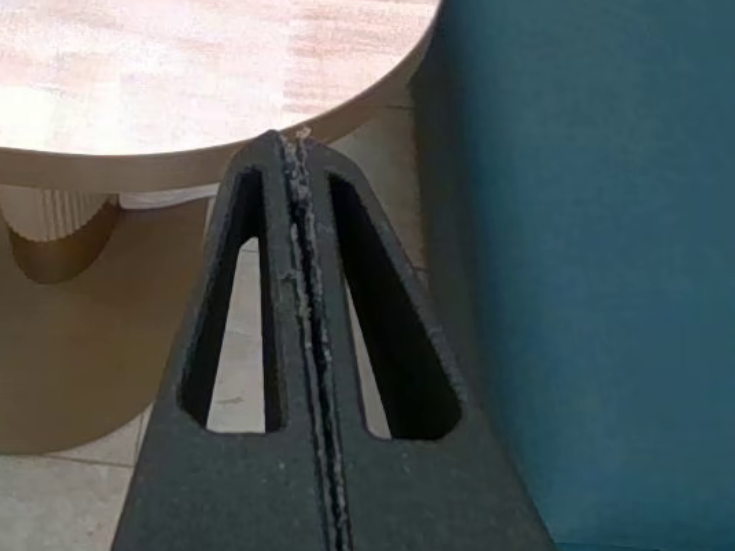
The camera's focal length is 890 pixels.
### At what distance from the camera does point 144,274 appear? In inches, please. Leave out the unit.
45.4

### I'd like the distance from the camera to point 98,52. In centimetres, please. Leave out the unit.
33.4

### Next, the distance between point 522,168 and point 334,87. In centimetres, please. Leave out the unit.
46.5

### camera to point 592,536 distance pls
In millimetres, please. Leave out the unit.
616

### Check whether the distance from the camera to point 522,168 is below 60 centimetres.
no

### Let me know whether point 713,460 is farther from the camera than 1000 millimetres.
no

